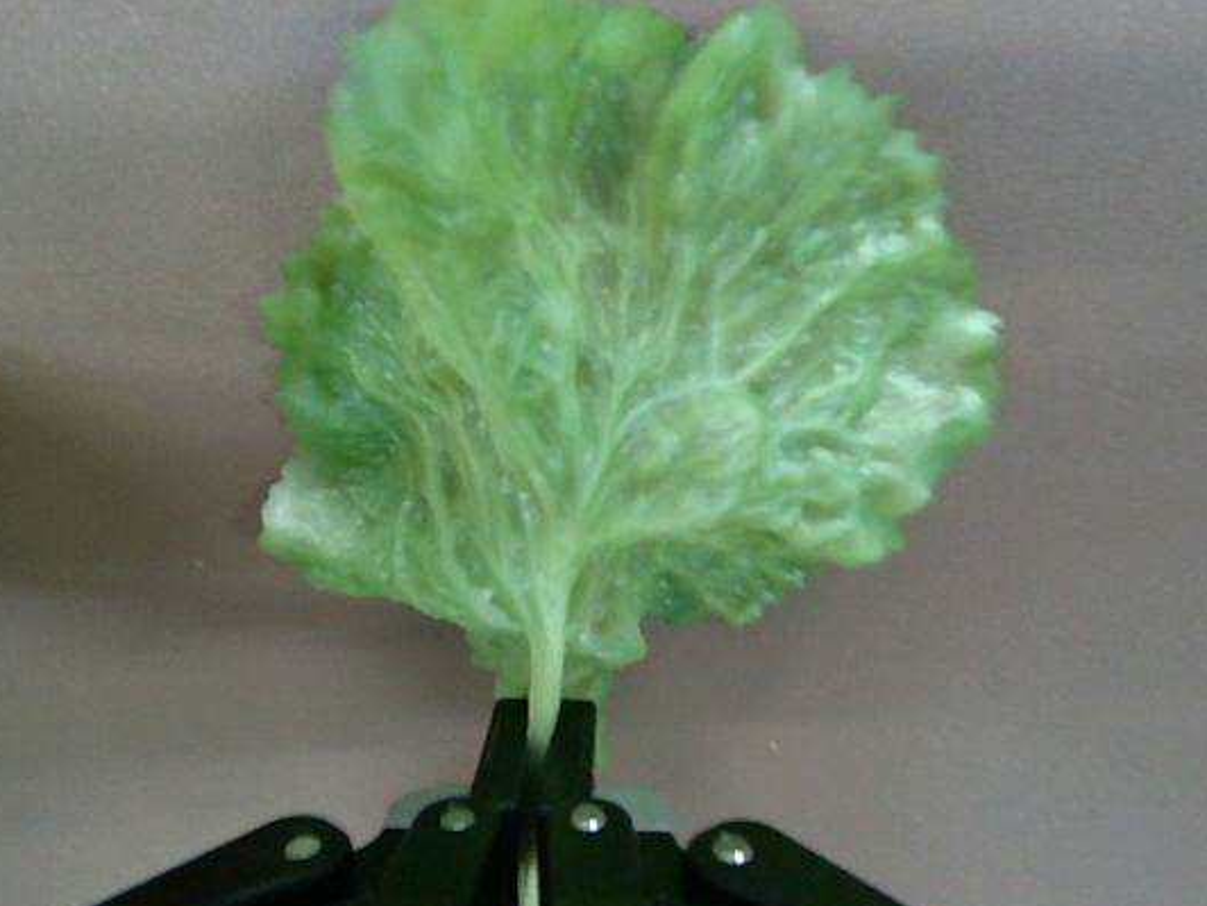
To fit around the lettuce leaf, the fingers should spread 10.5 centimetres.
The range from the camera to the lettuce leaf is 12.9 centimetres.
